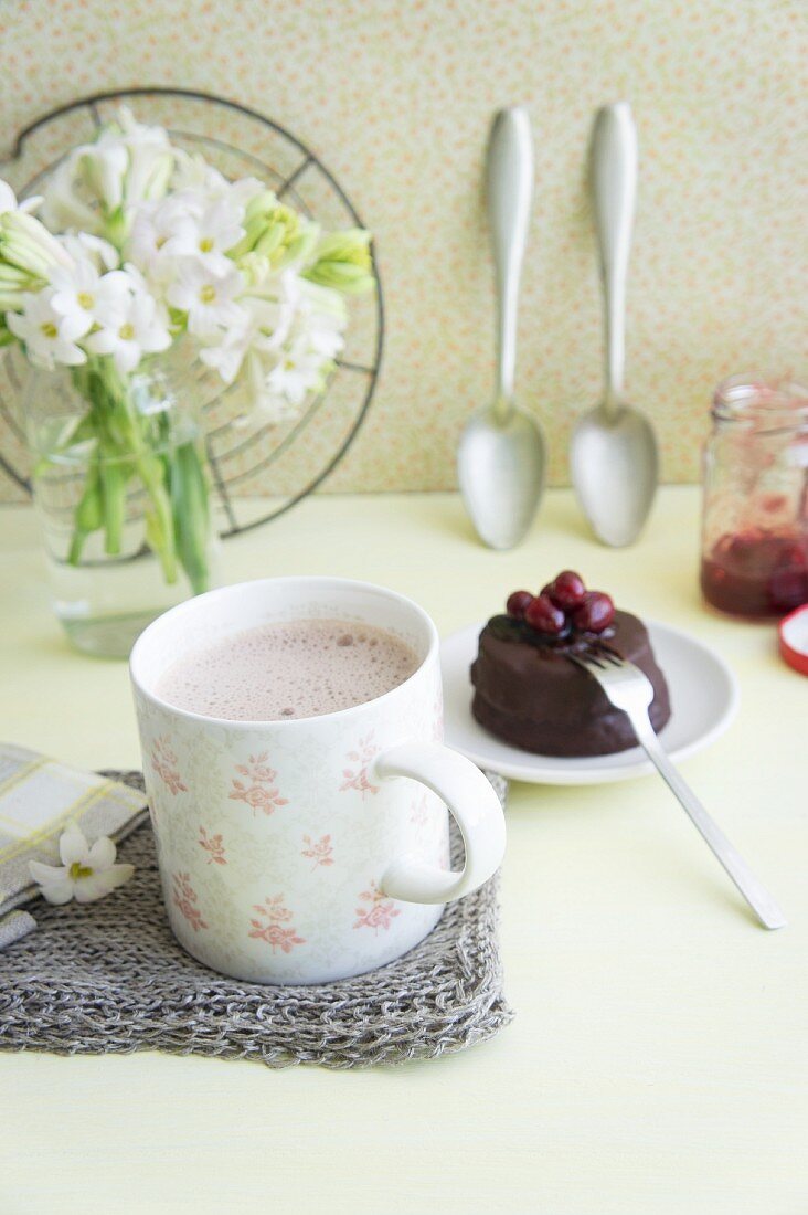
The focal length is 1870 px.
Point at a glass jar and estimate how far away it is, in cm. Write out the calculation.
Location: (119, 496)
Edge pixels: (109, 357), (127, 656)
Size in the image = √((127 − 109)² + (656 − 357)²) = 300 px
Real size ≈ 12.1 cm
Depth = focal length × real size / size in the image = 1870 × 12.1 / 300 = 75.4 cm
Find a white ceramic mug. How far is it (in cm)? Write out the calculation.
Location: (309, 801)
Edge pixels: (240, 585), (360, 972)
Size in the image = √((360 − 240)² + (972 − 585)²) = 405 px
Real size ≈ 11.8 cm
Depth = focal length × real size / size in the image = 1870 × 11.8 / 405 = 54.5 cm
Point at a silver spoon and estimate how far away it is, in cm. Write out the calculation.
Location: (614, 422)
Edge pixels: (614, 105), (614, 546)
Size in the image = 546 − 105 = 441 px
Real size ≈ 20.3 cm
Depth = focal length × real size / size in the image = 1870 × 20.3 / 441 = 86.1 cm
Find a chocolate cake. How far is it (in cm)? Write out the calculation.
Location: (556, 683)
Edge pixels: (471, 668), (666, 685)
Size in the image = √((666 − 471)² + (685 − 668)²) = 196 px
Real size ≈ 6.9 cm
Depth = focal length × real size / size in the image = 1870 × 6.9 / 196 = 65.8 cm
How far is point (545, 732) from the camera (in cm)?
66.3
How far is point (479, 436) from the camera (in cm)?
87.6
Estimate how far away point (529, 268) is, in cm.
87.4
